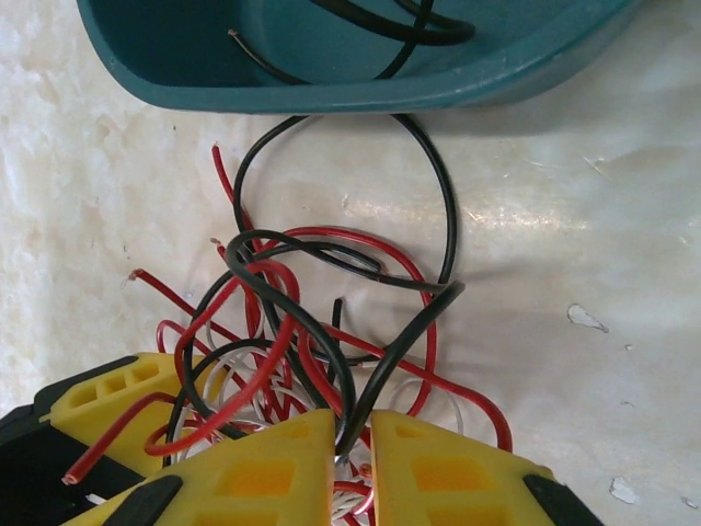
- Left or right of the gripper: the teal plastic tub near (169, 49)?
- left
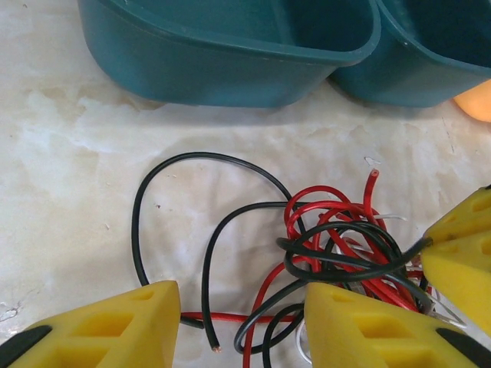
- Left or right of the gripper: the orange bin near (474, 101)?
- right
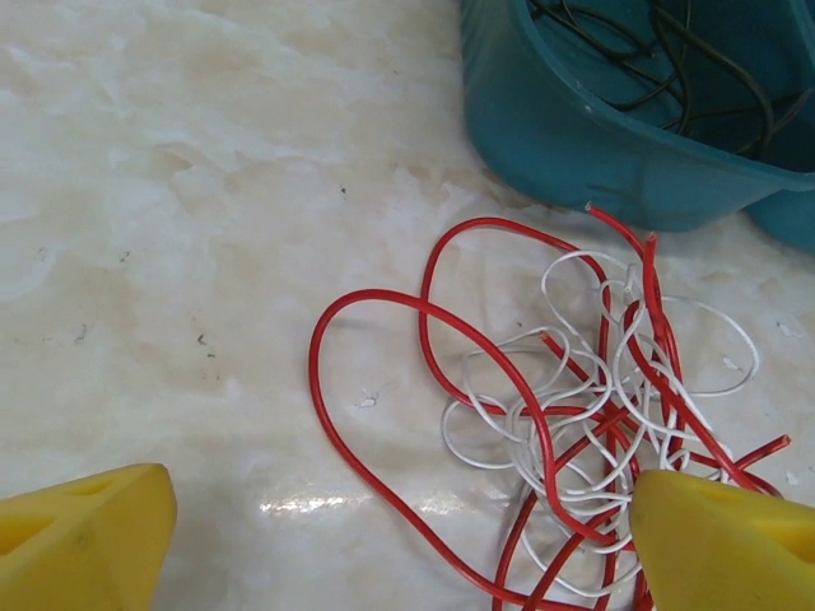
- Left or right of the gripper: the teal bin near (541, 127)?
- right
